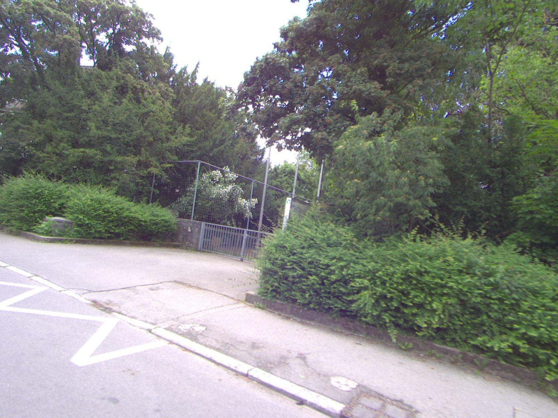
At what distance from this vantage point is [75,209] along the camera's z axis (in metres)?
10.5

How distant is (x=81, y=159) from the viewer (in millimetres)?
12331

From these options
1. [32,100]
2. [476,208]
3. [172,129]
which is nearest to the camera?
[476,208]

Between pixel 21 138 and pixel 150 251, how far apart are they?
661cm

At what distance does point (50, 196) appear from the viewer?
412 inches

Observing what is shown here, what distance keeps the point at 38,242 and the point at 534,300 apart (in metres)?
11.1

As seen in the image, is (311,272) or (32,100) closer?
(311,272)

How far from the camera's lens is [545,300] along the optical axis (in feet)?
14.1

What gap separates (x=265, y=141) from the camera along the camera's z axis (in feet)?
24.1

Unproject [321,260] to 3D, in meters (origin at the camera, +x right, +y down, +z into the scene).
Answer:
(0.65, 0.76, 5.29)

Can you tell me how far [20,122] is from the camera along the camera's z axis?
12177mm

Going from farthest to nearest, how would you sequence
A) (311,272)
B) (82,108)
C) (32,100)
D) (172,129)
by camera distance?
(172,129) > (32,100) > (82,108) > (311,272)

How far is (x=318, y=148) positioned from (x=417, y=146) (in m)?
2.42

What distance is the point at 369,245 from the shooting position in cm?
558

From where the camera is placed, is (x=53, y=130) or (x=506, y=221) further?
(x=53, y=130)

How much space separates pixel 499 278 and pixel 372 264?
1.53 metres

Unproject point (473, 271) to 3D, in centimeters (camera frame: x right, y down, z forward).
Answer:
(248, 78, 446)

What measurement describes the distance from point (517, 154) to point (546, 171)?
142 cm

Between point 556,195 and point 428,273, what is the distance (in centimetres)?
309

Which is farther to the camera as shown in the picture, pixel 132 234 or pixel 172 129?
pixel 172 129

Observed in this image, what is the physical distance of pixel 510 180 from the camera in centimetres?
659

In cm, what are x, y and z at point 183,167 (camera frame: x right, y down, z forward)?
(-485, -202, 1742)

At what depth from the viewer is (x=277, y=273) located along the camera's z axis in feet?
19.1
